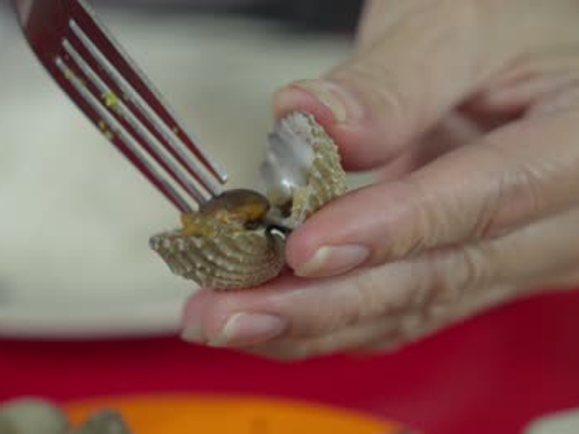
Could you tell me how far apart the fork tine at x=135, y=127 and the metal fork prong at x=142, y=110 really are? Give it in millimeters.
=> Roughly 3 millimeters.
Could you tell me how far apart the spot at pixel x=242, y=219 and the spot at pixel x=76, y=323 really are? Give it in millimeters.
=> Roughly 121 millimeters.
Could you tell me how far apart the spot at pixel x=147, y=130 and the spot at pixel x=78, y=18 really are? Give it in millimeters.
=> Roughly 25 millimeters.
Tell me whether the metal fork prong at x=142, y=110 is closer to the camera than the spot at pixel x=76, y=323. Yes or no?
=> Yes.
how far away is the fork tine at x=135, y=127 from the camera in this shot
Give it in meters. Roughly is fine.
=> Roughly 0.30 meters.
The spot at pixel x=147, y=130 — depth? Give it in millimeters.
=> Roughly 299 millimeters.
